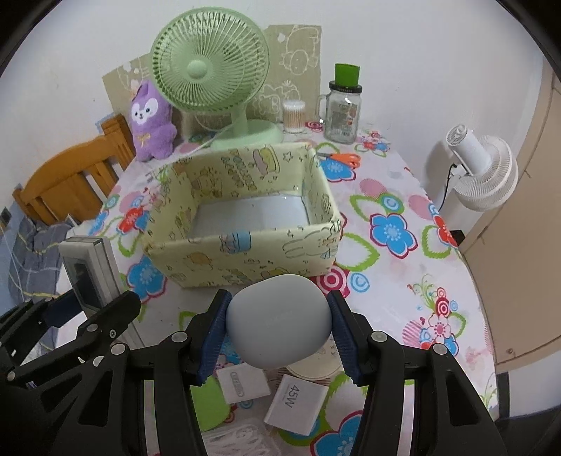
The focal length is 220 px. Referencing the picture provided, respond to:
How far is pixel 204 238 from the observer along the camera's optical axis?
0.597 ft

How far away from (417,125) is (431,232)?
482 millimetres

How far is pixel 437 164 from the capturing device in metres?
0.645

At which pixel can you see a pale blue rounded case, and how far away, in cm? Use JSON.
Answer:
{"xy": [281, 321], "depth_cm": 10.0}

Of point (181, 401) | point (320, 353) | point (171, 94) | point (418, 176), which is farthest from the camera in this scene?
point (418, 176)

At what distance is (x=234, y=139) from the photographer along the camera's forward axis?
0.447 meters

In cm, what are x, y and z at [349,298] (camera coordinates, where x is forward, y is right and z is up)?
(24.4, 8.5, -7.0)

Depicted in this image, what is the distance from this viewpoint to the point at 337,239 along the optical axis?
0.203 meters

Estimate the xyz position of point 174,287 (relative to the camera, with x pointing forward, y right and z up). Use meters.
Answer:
(0.264, -0.142, -0.064)

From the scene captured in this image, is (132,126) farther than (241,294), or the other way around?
(132,126)

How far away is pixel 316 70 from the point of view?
0.418 meters

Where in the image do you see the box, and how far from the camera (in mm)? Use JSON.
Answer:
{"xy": [245, 256], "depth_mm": 203}

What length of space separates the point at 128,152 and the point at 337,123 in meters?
0.594

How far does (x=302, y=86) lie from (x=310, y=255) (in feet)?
1.576

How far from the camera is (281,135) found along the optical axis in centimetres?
46.9

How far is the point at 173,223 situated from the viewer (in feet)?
0.799

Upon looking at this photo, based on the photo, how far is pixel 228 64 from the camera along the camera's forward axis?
23.9cm

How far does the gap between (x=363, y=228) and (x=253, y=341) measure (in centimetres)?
25.7

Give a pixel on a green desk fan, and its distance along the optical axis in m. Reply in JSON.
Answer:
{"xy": [210, 63], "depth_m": 0.232}

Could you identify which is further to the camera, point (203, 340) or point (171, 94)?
point (171, 94)
